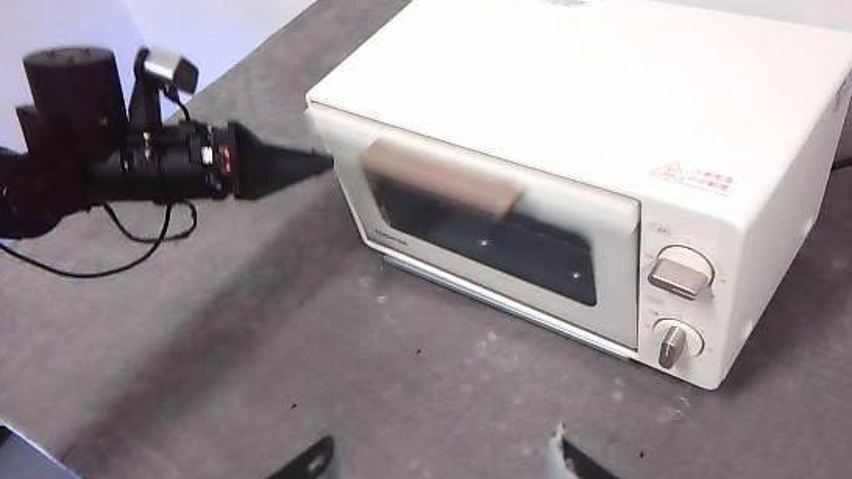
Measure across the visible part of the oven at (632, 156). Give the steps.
True span ≈ 40.1 cm
Edge pixels: (353, 51), (813, 225)
Apparent span = √((813 - 353)² + (225 - 51)²) = 492 px
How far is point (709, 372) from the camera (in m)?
0.519
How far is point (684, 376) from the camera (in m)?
0.537
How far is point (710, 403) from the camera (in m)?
0.556
